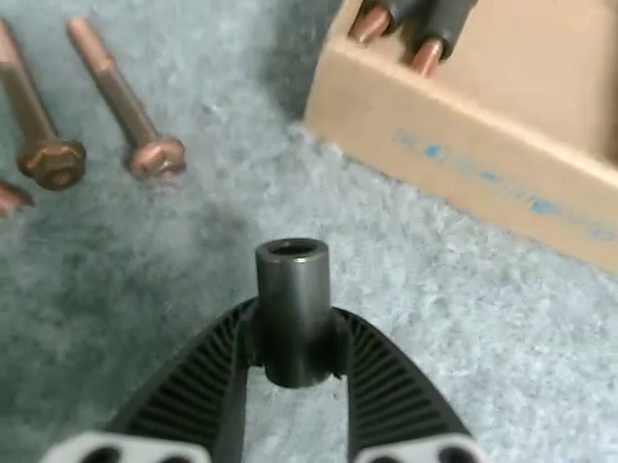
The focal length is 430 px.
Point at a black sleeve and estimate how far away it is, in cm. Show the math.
Position in the image: (292, 275)
Endpoints: (298, 237), (298, 388)
Apparent size = 388 − 237 = 151 px
True size ≈ 4.0 cm
Depth = focal length × true size / apparent size = 430 × 4.0 / 151 = 11.4 cm
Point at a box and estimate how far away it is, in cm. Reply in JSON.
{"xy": [463, 155], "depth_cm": 14.6}
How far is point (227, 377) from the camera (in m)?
0.095
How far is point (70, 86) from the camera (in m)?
0.161
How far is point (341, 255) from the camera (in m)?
0.161
